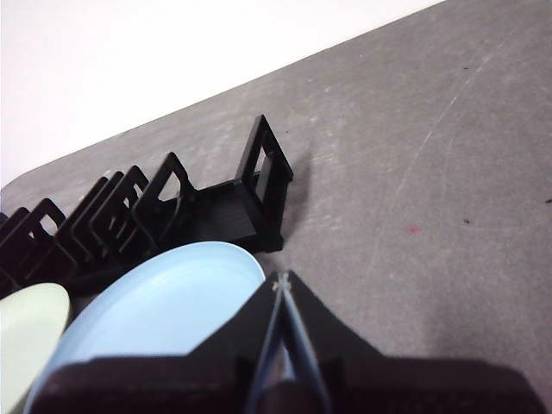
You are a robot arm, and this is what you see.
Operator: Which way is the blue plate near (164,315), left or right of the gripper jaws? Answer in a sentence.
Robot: To line up with the blue plate near (164,315), the gripper must shift left.
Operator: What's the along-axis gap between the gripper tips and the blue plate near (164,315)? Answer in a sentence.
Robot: Along the tool axis, the blue plate near (164,315) sits beyond the tool tip by 15.8 centimeters.
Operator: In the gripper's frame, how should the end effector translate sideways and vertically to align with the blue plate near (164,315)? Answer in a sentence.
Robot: To center the blue plate near (164,315) on the tool axis, the gripper moves 9.9 centimeters to the left and 13.2 centimeters down.
